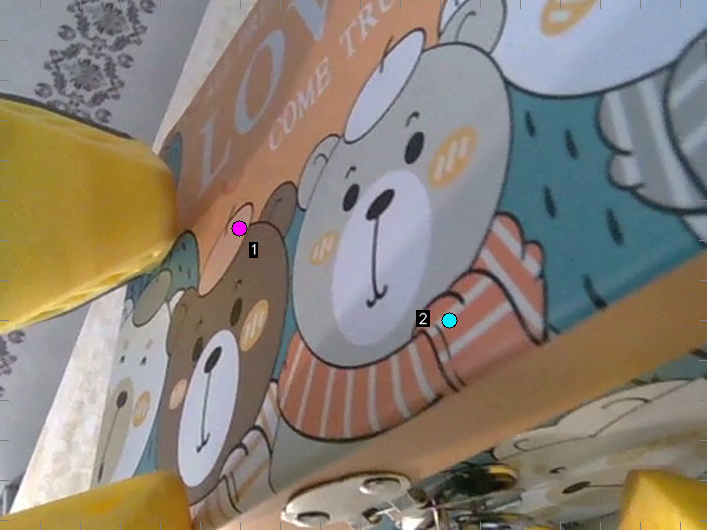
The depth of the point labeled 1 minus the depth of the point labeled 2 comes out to 5 cm.
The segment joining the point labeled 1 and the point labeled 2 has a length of 6 cm.
